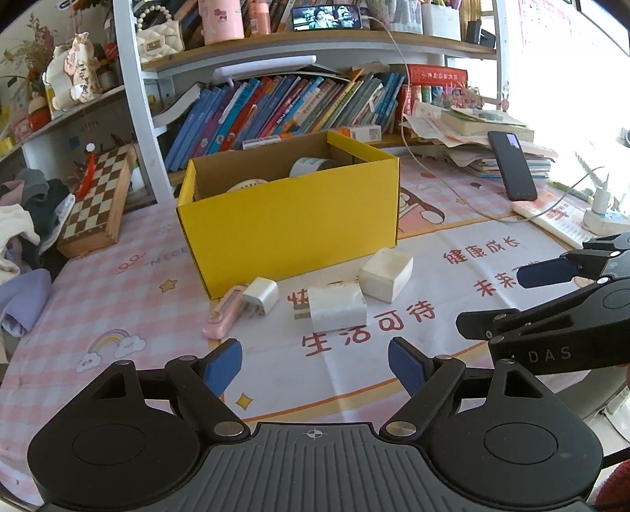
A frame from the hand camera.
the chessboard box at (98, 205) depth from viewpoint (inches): 18.2
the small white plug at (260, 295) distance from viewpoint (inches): 11.1
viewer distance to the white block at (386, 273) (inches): 11.2
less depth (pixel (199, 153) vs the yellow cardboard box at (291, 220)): yellow cardboard box at (291, 220)
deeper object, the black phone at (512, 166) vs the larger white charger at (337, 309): black phone
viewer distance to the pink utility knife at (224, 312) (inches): 11.1
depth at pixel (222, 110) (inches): 23.7
